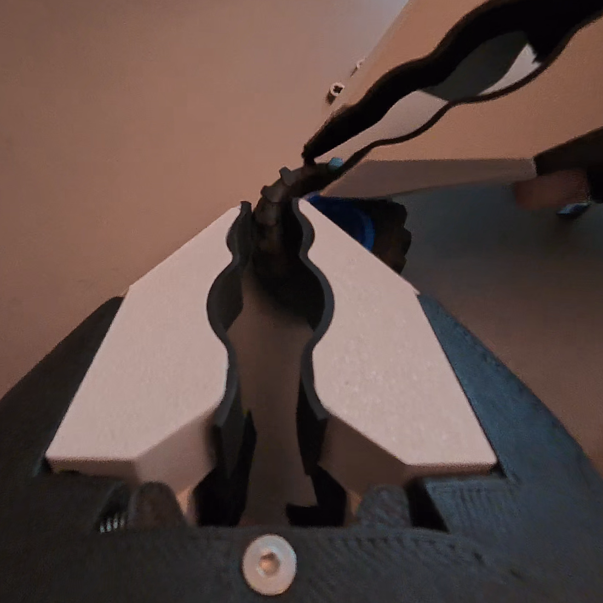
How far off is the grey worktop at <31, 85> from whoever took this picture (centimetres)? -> 16.5 centimetres
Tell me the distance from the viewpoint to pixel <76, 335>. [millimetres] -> 83 millimetres
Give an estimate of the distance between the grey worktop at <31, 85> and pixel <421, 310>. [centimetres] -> 17.8 centimetres
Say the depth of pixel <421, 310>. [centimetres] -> 9.4 centimetres
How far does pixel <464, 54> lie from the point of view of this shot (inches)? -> 5.0 inches
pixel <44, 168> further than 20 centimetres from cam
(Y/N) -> N
